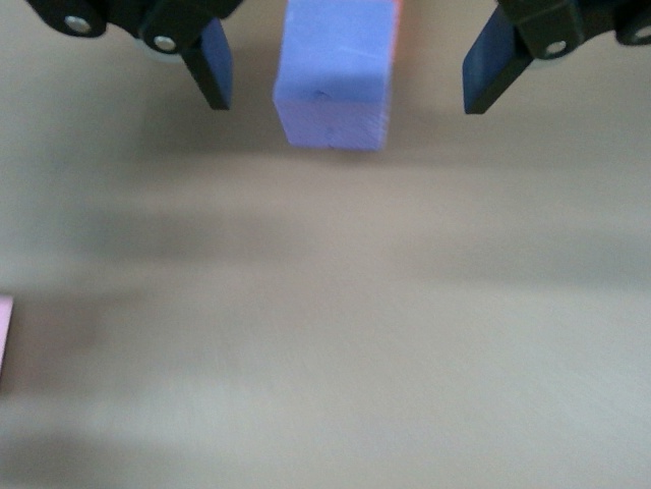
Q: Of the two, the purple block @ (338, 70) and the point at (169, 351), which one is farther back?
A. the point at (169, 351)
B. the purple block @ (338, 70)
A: A.
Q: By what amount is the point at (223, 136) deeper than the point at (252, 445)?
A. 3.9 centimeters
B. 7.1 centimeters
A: A.
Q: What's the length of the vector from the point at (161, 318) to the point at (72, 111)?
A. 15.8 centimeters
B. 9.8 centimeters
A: A.
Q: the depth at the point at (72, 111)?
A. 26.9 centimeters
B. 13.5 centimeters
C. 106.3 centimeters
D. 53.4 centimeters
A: A.
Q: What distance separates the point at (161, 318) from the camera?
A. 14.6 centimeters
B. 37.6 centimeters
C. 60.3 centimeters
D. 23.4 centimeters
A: D.
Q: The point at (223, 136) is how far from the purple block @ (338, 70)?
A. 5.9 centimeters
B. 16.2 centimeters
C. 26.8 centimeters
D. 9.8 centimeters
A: D.
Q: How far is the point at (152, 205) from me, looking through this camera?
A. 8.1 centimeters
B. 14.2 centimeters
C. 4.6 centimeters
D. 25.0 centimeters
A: D.
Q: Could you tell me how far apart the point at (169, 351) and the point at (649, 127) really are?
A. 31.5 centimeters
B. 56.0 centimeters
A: A.
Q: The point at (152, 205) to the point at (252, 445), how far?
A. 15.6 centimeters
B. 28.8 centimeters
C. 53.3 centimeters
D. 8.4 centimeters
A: A.
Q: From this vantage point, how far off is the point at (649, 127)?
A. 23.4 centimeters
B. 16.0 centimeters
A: A.
